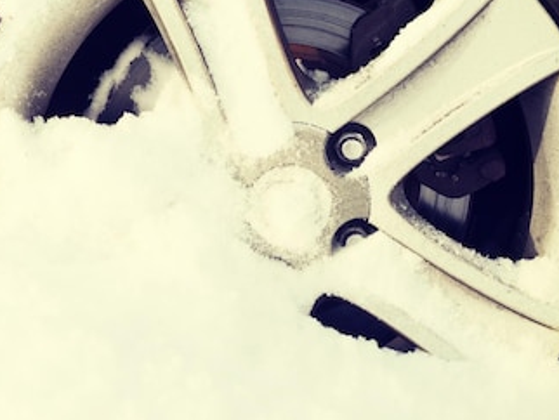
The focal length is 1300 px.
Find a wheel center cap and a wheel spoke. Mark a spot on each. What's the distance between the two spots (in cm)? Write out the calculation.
Wheel center cap: pixel (292, 212), depth ≈ 92.6 cm
Wheel spoke: pixel (219, 25), depth ≈ 91.3 cm
Gap across the image ≈ 14.3 cm
Depth gap = 92.6 - 91.3 = 1.3 cm
Distance = sqrt(gap across the image^2 + depth gap^2) = sqrt(14.3^2 + 1.3^2) = 14.4 cm
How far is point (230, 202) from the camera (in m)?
0.933
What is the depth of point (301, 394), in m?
0.916
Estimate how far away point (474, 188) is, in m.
1.000
